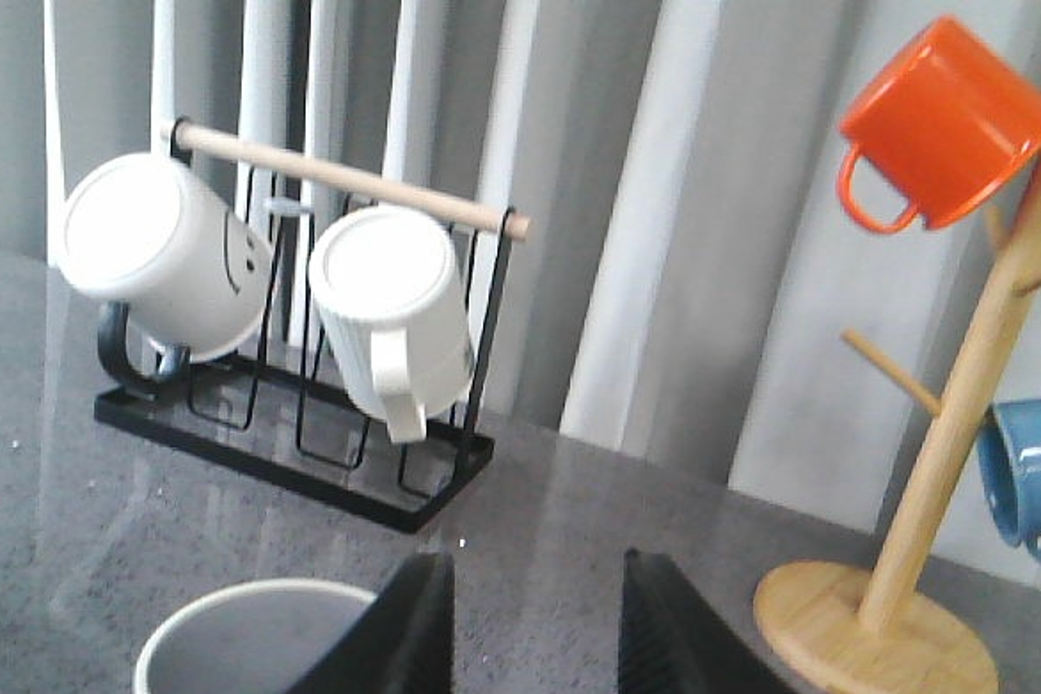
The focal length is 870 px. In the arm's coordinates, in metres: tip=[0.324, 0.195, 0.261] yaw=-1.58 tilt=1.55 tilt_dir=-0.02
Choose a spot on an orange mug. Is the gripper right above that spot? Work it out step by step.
Orange mug: pixel (945, 123)
Where the gripper would land: below the image
Offset right in the image: about 0.174 m
Offset up in the image: about 0.308 m
Image right, in the arm's axes = (cos(yaw), sin(yaw)) = (cos(-1.58), sin(-1.58)) = (-0.009, -1.000)
Image up, in the arm's axes = (-sin(yaw), cos(yaw)) = (1.000, -0.009)
Move = offset right * image right + offset up * image up = 0.174 * (-0.009, -1.000) + 0.308 * (1.000, -0.009) = (0.306, -0.177) m
Target = tip + move = (0.324, 0.195) + (0.306, -0.177) = (0.630, 0.018) m
Distance to move = sqrt(0.306^2 + (-0.177)^2) = 0.354 m
Lined up (within 0.02 m)? 0.354 >= 0.02, so no
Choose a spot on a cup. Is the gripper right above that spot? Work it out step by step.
Cup: pixel (386, 284)
Where the gripper would land: below the image
Offset right in the image: about -0.076 m
Offset up in the image: about 0.360 m
Image right, in the arm's axes = (cos(yaw), sin(yaw)) = (cos(-1.58), sin(-1.58)) = (-0.009, -1.000)
Image up, in the arm's axes = (-sin(yaw), cos(yaw)) = (1.000, -0.009)
Move = offset right * image right + offset up * image up = -0.076 * (-0.009, -1.000) + 0.360 * (1.000, -0.009) = (0.361, 0.073) m
Target = tip + move = (0.324, 0.195) + (0.361, 0.073) = (0.685, 0.268) m
Distance to move = sqrt(0.361^2 + 0.073^2) = 0.368 m
Lined up (within 0.02 m)? 0.368 >= 0.02, so no
